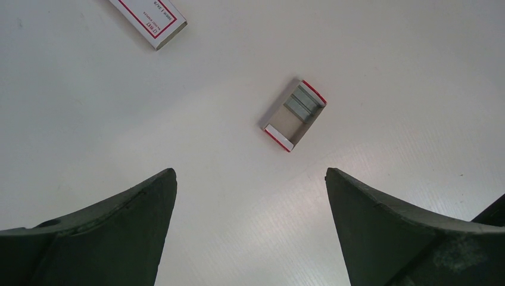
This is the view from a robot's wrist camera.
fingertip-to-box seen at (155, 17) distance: 17.2 cm
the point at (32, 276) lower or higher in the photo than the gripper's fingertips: lower
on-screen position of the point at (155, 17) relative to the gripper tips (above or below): above
